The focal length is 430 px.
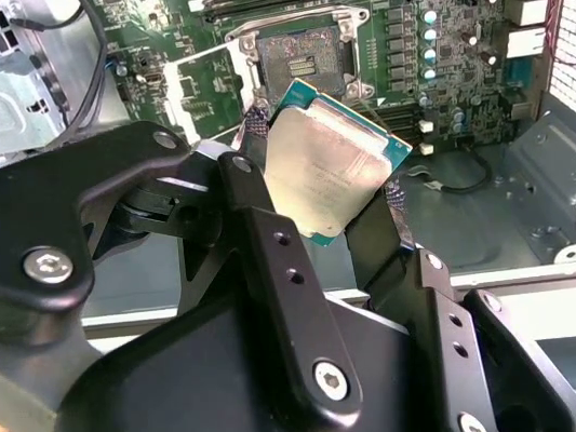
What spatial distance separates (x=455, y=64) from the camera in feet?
1.020

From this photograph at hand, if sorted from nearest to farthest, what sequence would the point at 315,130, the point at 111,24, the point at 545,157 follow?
the point at 315,130
the point at 545,157
the point at 111,24

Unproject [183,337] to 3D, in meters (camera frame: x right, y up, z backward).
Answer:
(-0.016, -0.018, -0.065)

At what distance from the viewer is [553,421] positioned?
0.085 meters

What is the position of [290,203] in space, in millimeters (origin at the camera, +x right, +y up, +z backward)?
(1, 4, -152)

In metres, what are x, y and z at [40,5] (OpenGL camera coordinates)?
(-0.180, 0.153, -0.303)

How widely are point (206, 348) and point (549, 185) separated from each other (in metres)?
0.259

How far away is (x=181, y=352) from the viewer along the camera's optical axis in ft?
0.207

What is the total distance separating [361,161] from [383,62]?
0.201 m

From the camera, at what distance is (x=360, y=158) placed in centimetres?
13.9

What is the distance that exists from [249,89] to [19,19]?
0.174 metres

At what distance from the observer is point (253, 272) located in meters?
0.079

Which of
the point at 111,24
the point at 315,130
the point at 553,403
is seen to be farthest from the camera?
the point at 111,24

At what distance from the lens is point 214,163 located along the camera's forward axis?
0.114 meters

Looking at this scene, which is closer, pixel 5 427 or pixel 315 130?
pixel 5 427

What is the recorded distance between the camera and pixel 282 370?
6.3 cm

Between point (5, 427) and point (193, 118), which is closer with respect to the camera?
point (5, 427)

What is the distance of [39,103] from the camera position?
25.0 centimetres

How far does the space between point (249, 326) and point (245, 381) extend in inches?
0.41

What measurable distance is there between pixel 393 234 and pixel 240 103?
23.1 centimetres

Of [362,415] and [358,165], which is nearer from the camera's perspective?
[362,415]

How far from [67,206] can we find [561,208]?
0.848 ft

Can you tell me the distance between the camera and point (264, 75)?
31.4cm
